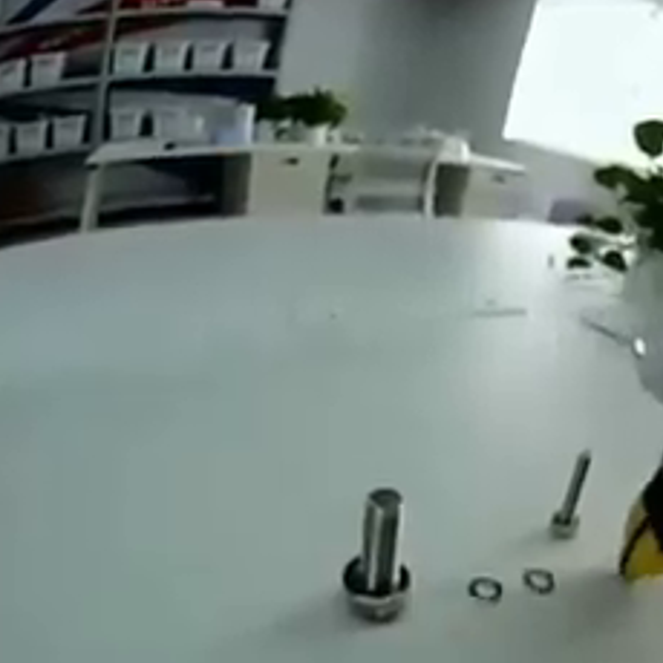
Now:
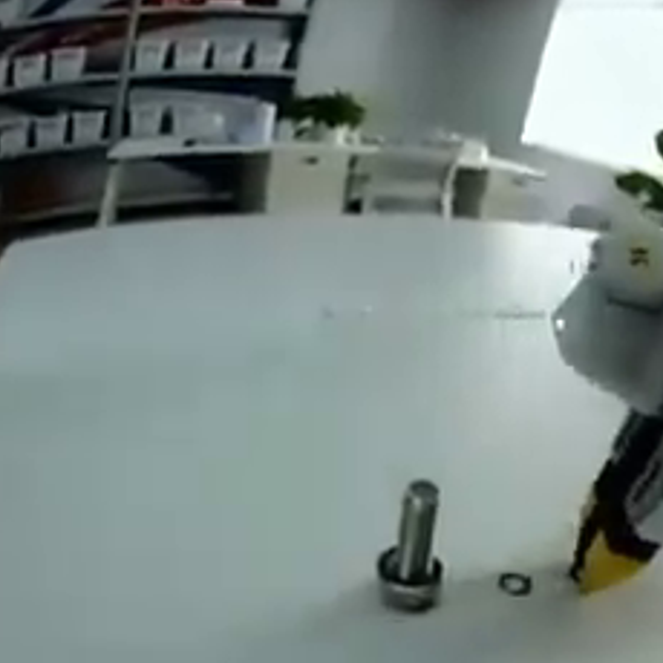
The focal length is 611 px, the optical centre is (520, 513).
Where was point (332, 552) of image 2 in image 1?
[300, 561]
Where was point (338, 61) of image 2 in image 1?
[317, 61]
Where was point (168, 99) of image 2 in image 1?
[148, 102]
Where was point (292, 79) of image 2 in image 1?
[272, 79]
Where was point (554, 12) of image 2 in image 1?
[534, 8]
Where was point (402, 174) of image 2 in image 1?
[383, 173]
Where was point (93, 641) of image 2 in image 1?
[61, 658]
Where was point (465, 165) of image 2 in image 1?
[446, 162]
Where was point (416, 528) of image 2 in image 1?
[380, 537]
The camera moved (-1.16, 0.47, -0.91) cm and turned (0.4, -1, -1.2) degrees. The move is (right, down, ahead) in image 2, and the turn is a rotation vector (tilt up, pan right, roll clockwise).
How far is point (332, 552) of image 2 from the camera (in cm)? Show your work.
Same point in image 1: (300, 561)
Lens distortion: too large to triangulate
Depth by eye ≈ 33.6 cm
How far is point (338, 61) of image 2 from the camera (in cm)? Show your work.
Same point in image 1: (317, 61)
Lens distortion: too large to triangulate
Depth by eye ≈ 399.0 cm
